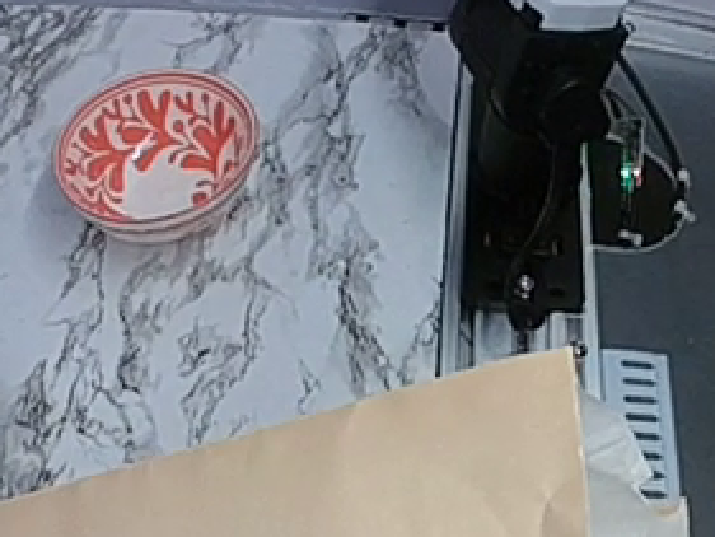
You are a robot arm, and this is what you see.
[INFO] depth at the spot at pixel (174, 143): 51.1cm
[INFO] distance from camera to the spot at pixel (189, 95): 50.0cm
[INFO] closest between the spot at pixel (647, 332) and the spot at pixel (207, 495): The spot at pixel (207, 495)
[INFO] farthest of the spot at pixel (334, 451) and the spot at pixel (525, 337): The spot at pixel (525, 337)
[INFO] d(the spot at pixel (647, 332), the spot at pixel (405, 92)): 22.8cm
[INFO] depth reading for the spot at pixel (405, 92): 57.0cm
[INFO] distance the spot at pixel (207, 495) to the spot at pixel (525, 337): 28.5cm
